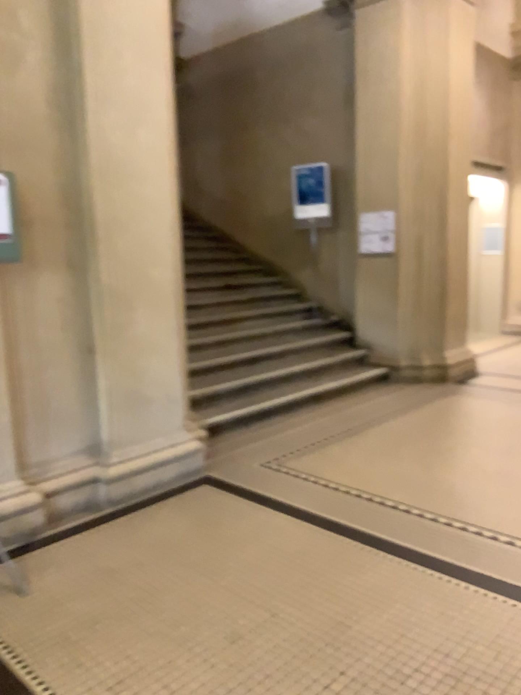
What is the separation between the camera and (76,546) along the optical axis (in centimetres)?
294

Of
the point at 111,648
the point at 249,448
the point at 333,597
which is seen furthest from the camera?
the point at 249,448

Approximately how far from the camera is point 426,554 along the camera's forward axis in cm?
276

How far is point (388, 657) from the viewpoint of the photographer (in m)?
2.06

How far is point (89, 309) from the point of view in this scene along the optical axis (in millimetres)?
3375

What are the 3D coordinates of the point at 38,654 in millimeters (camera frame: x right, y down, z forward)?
(-813, 1122, 2129)

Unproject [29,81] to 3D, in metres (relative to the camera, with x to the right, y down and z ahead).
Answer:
(-1.19, -1.35, 3.00)

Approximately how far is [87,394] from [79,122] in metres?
1.52

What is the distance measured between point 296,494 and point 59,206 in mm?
2125

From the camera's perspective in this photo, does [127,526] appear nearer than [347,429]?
Yes

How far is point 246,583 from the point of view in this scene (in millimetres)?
2545

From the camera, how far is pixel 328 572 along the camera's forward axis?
2619 mm

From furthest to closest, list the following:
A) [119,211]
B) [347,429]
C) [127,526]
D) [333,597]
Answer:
1. [347,429]
2. [119,211]
3. [127,526]
4. [333,597]

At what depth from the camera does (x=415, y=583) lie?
8.26 feet

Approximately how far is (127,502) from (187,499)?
0.34m

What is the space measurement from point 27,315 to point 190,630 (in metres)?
1.79

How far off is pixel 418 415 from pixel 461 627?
9.45 ft

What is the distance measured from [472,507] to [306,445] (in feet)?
4.63

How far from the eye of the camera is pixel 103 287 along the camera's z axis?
3.34m

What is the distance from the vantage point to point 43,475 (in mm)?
3209

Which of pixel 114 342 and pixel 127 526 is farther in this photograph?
pixel 114 342

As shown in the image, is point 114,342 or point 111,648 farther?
point 114,342

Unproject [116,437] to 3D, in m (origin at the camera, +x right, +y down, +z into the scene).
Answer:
(-0.87, 0.55, 3.50)
